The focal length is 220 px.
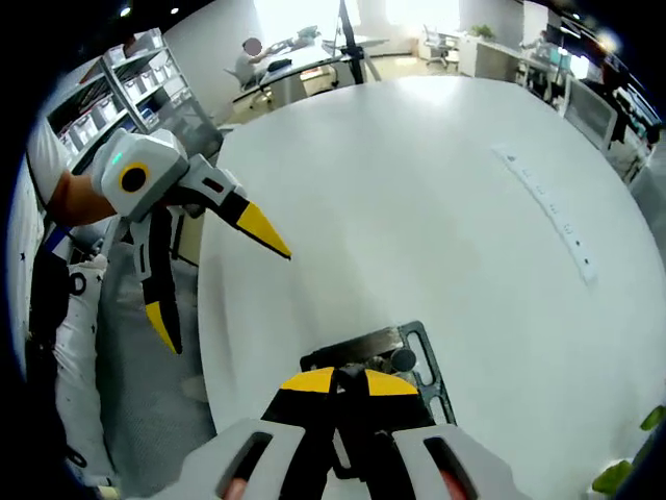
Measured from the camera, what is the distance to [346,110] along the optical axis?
1.450ft

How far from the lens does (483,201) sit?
0.886 ft

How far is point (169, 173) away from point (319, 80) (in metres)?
3.372

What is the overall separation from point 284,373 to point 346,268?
5.70 inches

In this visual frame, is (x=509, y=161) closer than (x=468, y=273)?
No

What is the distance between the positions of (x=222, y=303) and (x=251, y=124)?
1.780ft

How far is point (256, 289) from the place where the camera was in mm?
278

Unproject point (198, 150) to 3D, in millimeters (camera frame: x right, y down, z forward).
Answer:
(-965, -760, 1085)

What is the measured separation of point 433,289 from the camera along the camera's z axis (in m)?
0.236

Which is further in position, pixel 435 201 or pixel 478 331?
pixel 435 201

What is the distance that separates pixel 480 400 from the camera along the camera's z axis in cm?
17.1

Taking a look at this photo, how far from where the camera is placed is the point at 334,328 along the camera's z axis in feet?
0.781

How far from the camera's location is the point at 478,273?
23.1cm

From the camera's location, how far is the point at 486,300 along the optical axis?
0.707 ft

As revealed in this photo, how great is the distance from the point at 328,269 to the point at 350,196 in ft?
0.388

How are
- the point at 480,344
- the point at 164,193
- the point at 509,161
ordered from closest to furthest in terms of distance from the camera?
the point at 164,193, the point at 480,344, the point at 509,161

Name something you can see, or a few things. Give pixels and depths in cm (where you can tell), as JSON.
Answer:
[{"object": "grey rubber stopper", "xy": [401, 359], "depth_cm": 15.5}, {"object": "dark vise", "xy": [421, 338], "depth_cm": 21.2}, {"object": "white power strip", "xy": [549, 210]}]

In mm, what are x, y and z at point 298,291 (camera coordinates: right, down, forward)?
(-56, 32, 266)
